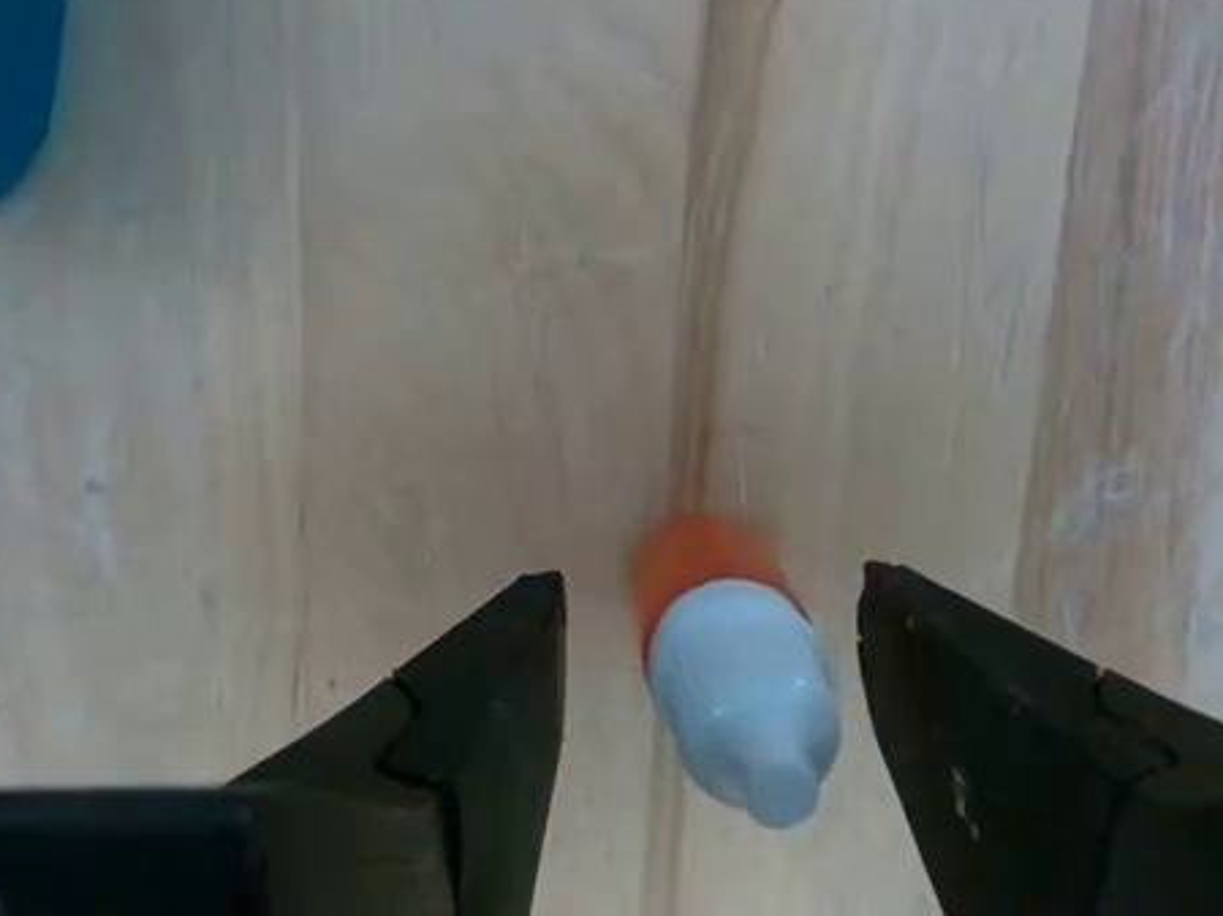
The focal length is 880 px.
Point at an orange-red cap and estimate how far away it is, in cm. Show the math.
Location: (699, 550)
Edge pixels: (638, 594), (766, 543)
Size in the image = sqrt((766 - 638)^2 + (594 - 543)^2) = 138 px
Actual size: about 1.8 cm
Depth = focal length * actual size / size in the image = 880 * 1.8 / 138 = 11.5 cm
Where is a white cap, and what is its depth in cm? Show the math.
Location: (740, 680)
Edge pixels: (703, 585), (794, 821)
Size in the image = sqrt((794 - 703)^2 + (821 - 585)^2) = 253 px
Actual size: about 2.7 cm
Depth = focal length * actual size / size in the image = 880 * 2.7 / 253 = 9.4 cm
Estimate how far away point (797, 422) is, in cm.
11.6
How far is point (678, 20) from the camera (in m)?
0.108
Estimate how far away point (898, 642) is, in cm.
9.2
